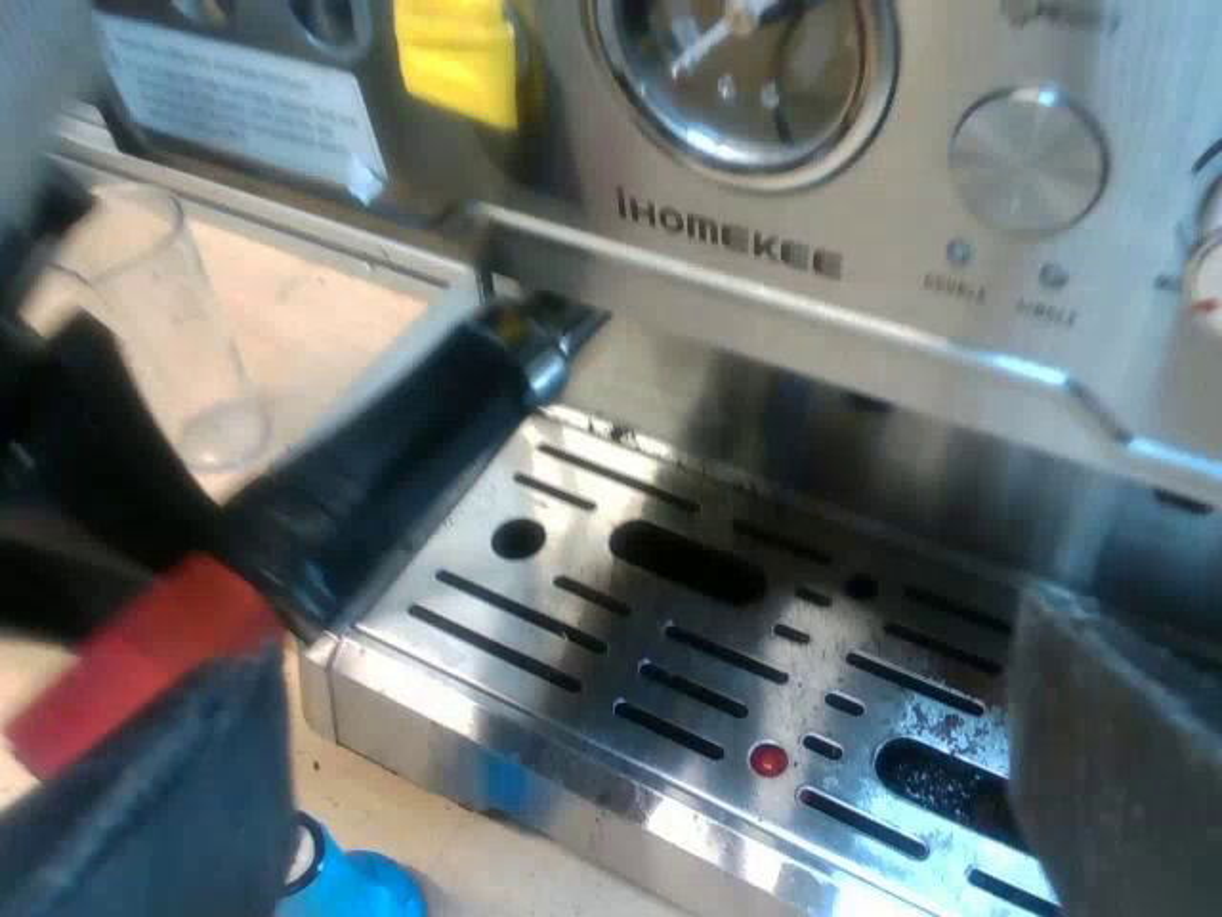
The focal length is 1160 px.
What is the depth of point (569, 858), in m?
0.378
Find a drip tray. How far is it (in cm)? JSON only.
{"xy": [690, 677], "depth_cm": 35.7}
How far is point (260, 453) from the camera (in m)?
0.518
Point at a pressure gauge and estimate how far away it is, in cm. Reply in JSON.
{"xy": [766, 90], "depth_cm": 16.5}
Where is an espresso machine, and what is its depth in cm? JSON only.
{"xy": [812, 610], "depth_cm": 36.9}
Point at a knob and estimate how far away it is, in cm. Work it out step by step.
Location: (1028, 153)
Edges: (949, 161), (1106, 161)
Span in pixels = 1106 − 949 = 157 px
Actual span ≈ 2.0 cm
Depth = focal length × actual span ÷ span in pixels = 1160 × 2.0 ÷ 157 = 14.8 cm
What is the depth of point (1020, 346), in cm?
17.3
